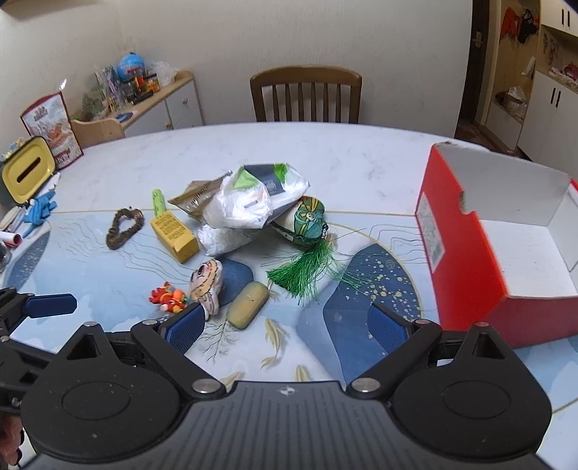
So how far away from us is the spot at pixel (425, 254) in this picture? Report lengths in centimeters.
30.0 cm
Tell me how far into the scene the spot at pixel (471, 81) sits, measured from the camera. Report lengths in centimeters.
208.3 cm
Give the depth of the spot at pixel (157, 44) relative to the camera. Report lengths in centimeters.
93.7 cm
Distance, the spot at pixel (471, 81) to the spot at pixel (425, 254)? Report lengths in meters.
3.053 m
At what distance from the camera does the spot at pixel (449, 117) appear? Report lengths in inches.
43.1 in
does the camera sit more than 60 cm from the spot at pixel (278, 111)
Yes
